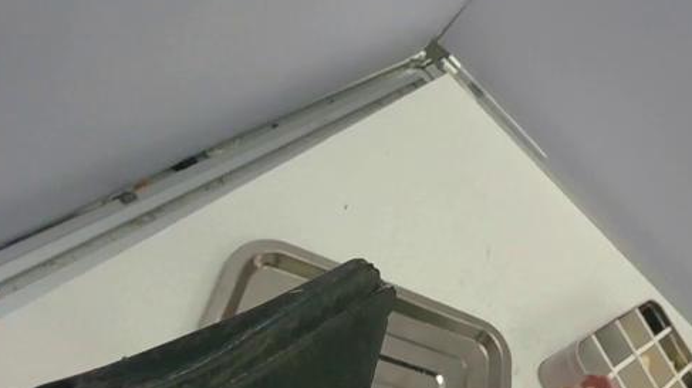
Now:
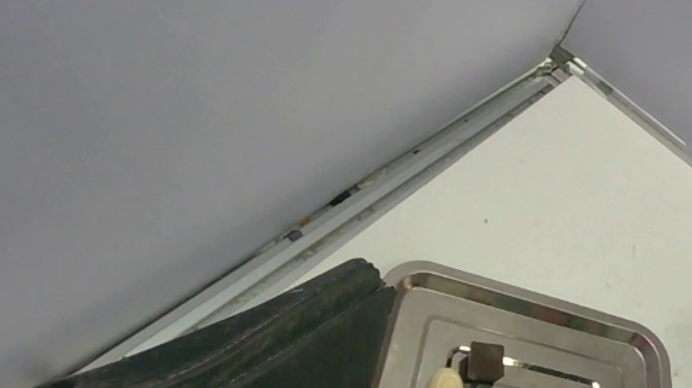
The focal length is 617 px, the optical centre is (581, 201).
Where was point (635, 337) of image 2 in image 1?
[482, 335]
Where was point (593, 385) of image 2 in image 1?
[437, 378]
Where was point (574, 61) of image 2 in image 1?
[449, 59]
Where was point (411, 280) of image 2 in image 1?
[262, 259]
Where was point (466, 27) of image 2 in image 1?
[352, 11]
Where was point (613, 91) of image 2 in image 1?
[483, 94]
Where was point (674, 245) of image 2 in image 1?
[526, 250]
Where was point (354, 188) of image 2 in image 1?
[202, 155]
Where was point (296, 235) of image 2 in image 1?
[129, 197]
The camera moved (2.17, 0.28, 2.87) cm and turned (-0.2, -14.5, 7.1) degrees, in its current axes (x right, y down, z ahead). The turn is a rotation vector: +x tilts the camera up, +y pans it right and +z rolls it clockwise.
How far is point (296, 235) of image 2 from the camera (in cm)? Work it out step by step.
Match in image 1: (129, 197)
Lens distortion: too large to triangulate
Estimated depth: about 51.2 cm
